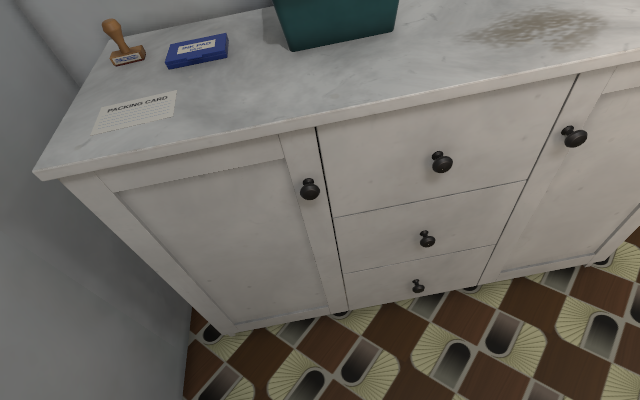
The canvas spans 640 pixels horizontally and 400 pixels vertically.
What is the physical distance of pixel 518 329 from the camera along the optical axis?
1.001 meters

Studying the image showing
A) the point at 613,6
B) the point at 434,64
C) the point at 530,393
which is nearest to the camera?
the point at 434,64

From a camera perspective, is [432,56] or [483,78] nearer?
[483,78]

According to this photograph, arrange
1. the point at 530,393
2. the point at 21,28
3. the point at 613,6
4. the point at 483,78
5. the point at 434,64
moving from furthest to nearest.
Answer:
1. the point at 530,393
2. the point at 21,28
3. the point at 613,6
4. the point at 434,64
5. the point at 483,78

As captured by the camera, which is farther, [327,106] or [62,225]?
[62,225]

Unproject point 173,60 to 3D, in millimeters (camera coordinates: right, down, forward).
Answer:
(-260, -247, 604)

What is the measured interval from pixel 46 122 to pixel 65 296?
35.3cm

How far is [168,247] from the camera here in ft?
2.238

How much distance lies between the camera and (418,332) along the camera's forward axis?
1.033m

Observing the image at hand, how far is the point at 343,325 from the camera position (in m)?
1.077

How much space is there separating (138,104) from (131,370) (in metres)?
0.631

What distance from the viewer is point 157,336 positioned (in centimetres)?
94.1

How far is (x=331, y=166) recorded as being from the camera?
567mm

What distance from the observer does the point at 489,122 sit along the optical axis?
544 mm

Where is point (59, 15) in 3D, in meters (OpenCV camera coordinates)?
(-0.539, -0.382, 0.705)

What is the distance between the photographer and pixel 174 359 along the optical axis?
1005mm

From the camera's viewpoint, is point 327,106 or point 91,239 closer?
point 327,106

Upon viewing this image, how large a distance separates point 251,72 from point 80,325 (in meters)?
0.599

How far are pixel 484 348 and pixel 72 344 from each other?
101.4cm

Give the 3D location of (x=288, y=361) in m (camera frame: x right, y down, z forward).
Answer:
(-0.095, 0.489, 1.031)

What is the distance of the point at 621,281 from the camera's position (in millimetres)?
1048

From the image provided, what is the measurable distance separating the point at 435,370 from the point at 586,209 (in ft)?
1.877

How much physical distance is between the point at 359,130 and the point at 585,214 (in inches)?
26.25
